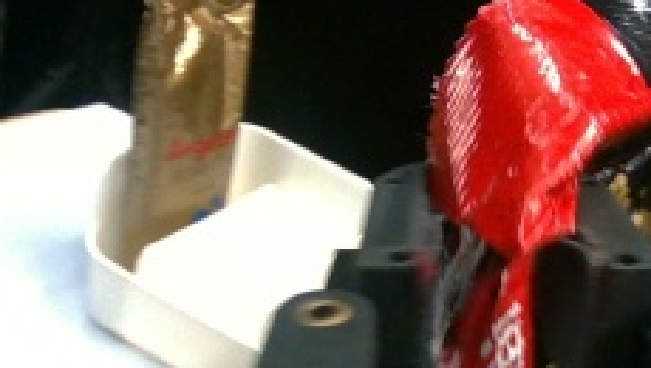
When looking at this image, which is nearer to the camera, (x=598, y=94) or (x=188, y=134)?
(x=598, y=94)

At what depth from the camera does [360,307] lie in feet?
0.241

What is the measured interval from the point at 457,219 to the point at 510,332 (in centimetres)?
1.9

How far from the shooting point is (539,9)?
4.04 inches

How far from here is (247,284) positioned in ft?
1.251

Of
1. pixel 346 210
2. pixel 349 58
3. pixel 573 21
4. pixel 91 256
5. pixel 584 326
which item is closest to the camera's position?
pixel 584 326

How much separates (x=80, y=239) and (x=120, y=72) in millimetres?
1013

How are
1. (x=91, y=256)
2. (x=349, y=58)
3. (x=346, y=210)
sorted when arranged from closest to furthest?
(x=91, y=256)
(x=346, y=210)
(x=349, y=58)

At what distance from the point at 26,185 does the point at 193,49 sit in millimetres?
196

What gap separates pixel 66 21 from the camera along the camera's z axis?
137.2 cm

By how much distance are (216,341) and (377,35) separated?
2.471 feet

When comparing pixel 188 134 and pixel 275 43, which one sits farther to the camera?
pixel 275 43

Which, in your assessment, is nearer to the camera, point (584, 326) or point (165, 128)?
point (584, 326)

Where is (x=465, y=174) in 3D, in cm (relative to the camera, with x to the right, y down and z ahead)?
(2.2, -0.2, 9.4)

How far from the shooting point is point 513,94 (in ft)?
0.301

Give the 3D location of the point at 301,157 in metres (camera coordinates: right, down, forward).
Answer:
(-0.014, -0.018, 0.413)

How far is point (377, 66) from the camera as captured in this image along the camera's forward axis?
99.4cm

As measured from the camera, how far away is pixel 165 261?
0.342m

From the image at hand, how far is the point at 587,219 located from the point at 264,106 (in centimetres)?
106.6

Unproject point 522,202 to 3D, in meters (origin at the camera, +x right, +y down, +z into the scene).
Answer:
(0.028, 0.003, 0.085)

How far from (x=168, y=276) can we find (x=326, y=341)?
0.291m

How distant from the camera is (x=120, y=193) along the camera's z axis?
0.347m

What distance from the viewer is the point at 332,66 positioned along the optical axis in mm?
1036
